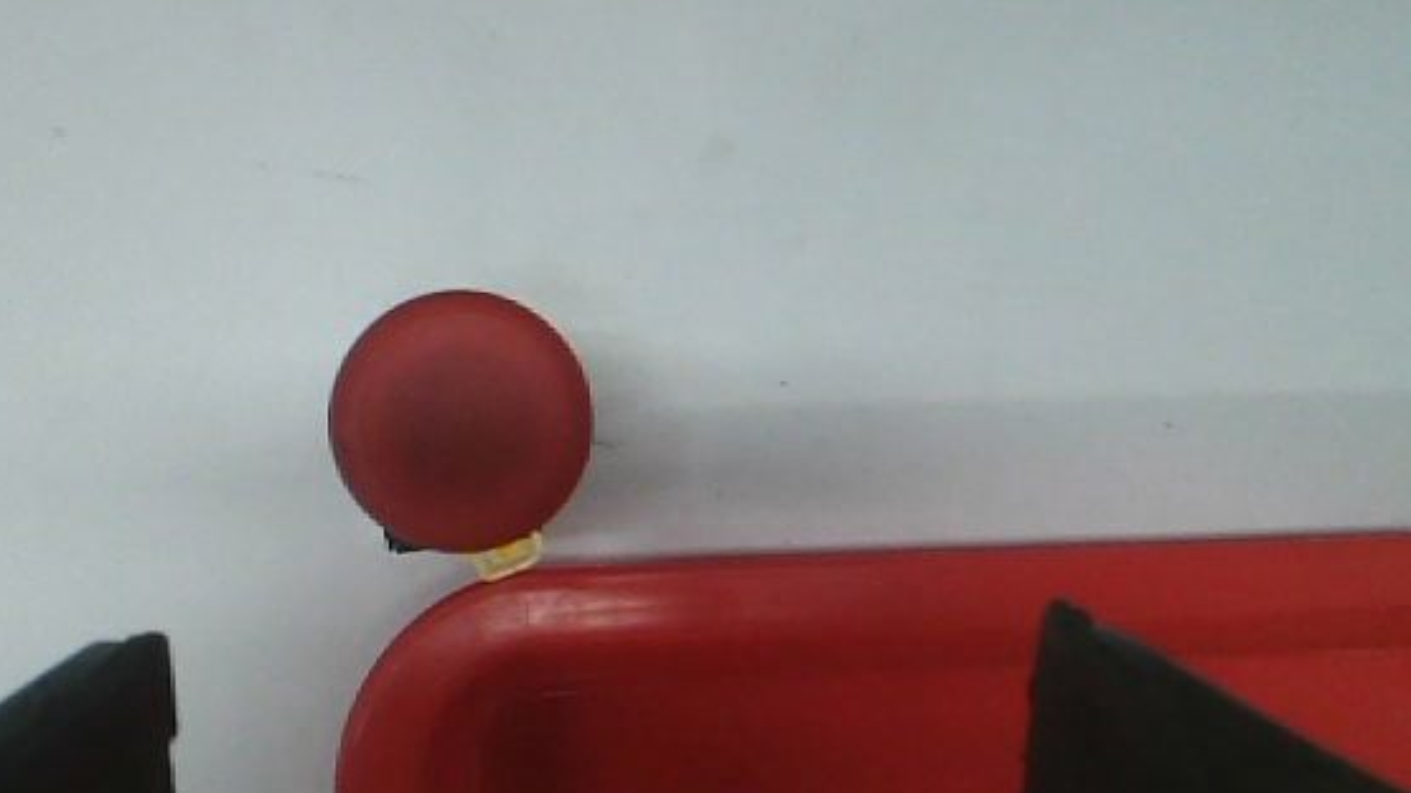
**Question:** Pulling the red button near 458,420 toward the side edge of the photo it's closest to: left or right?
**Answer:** Left

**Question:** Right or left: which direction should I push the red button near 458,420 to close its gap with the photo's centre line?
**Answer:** Right

